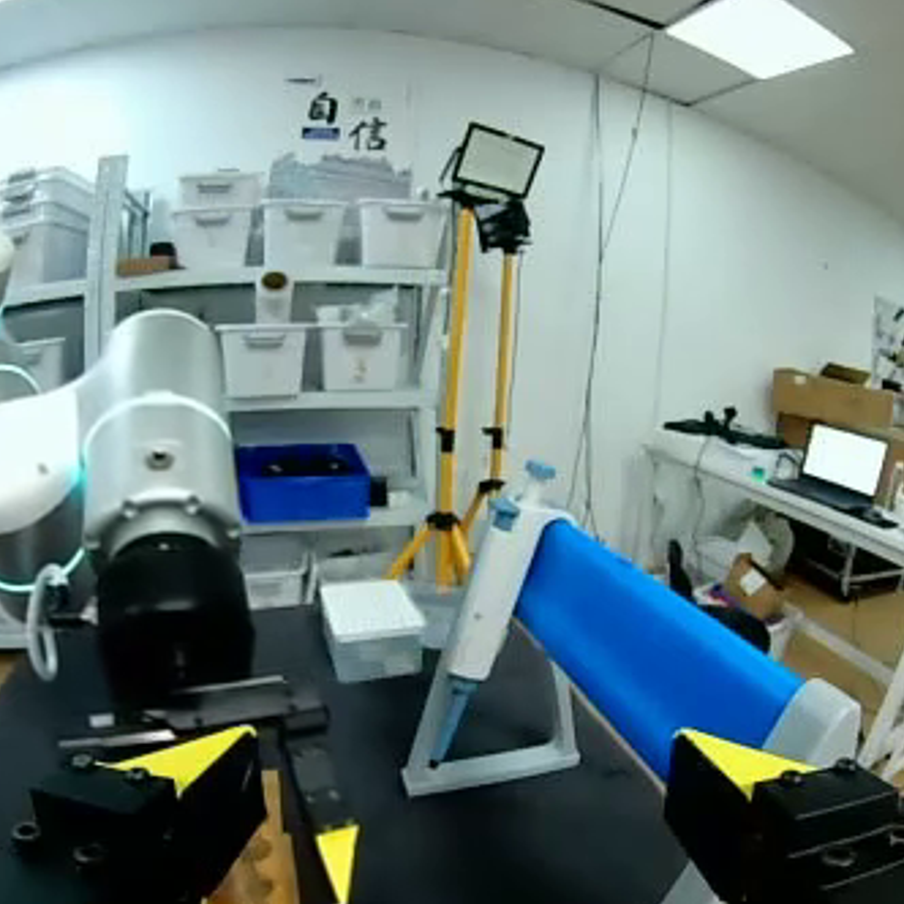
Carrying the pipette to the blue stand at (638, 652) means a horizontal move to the right in the frame.
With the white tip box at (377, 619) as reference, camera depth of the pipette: closer.
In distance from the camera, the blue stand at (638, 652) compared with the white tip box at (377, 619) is closer.
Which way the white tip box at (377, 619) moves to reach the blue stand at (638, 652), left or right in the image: right.
